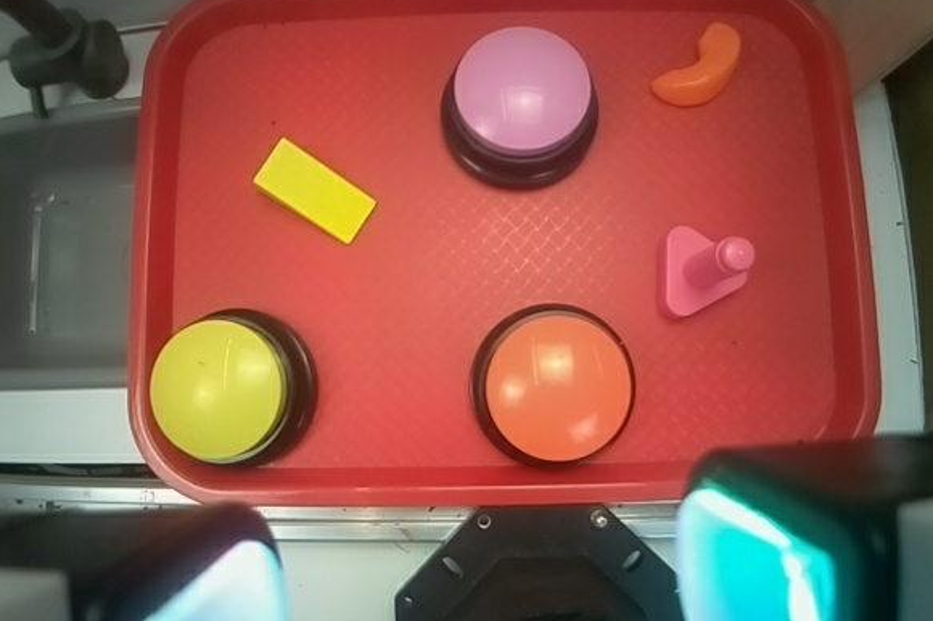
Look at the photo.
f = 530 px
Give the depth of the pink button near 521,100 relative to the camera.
27.2 cm
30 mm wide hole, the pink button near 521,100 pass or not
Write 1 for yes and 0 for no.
0
